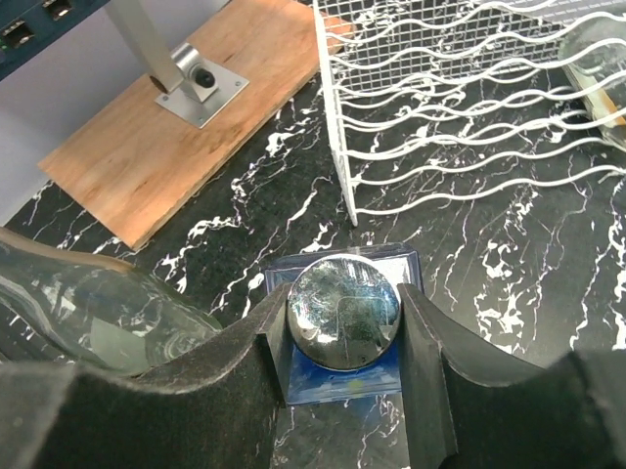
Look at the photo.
depth of the surface at x=260, y=280
Roughly 47.4cm

I need the actual distance from the surface at x=494, y=181 to the surface at x=67, y=132, not the on-screen one.
Roughly 60.8cm

Measure how far the surface at x=260, y=280 and the surface at x=393, y=75 are from each other.
Roughly 32.9cm

Work out how far the surface at x=494, y=181 is from the camera's viewpoint.
Roughly 46.9cm

Now find how far the surface at x=406, y=173 is from the surface at x=249, y=333.
Roughly 41.7cm

From where this photo was taken, how far away is the surface at x=393, y=75?
Roughly 57.0cm

distance from camera to the surface at x=67, y=132?
Roughly 66.0cm

